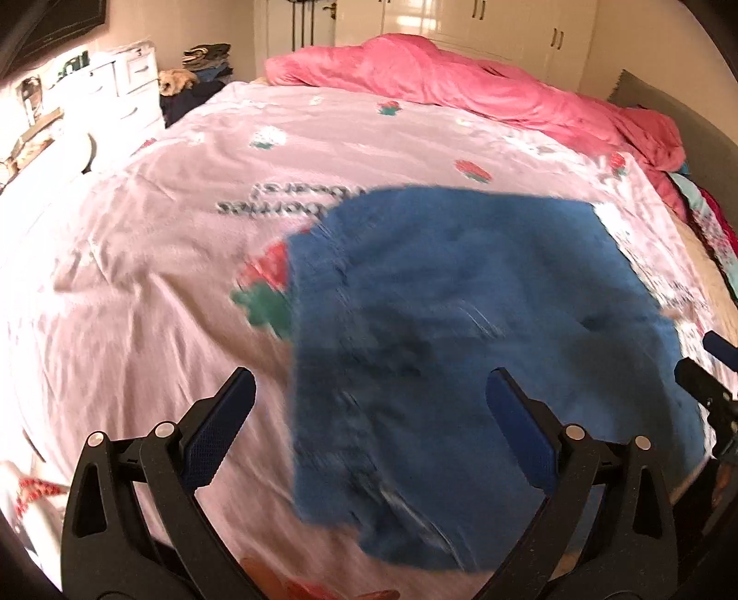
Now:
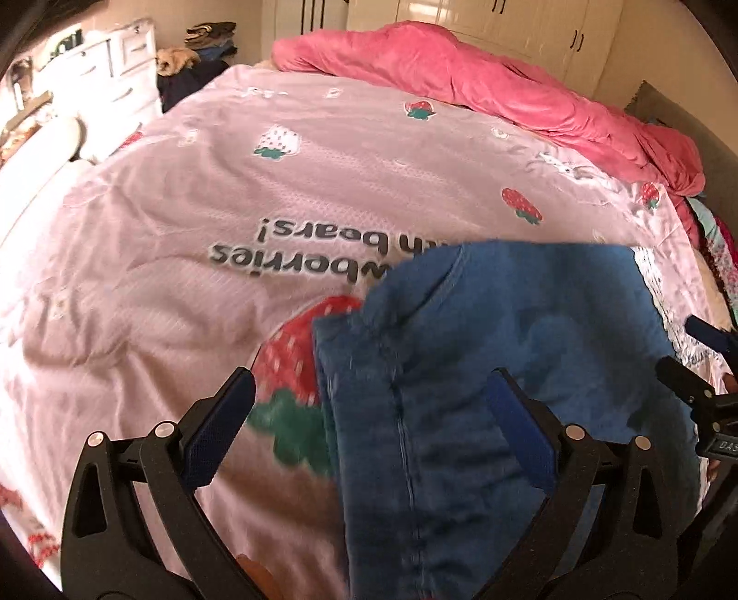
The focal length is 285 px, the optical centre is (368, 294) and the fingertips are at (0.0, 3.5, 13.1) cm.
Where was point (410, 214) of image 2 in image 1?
[368, 176]
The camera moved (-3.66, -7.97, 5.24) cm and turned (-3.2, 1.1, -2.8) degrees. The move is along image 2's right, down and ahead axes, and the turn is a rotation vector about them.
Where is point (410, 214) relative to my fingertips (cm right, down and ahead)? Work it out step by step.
In image 1: (368, 176)
Lens distortion: too large to triangulate
Estimated depth ≈ 24.5 cm
Right of the camera ≈ 3.7 cm
Down from the camera ≈ -7.1 cm
Offset = (right, down, depth) - fingertips = (3.7, -7.1, 24.5) - (0.0, 3.5, 13.1) = (3.7, -10.6, 11.4) cm
If I closed now, would that point be between the fingertips? no
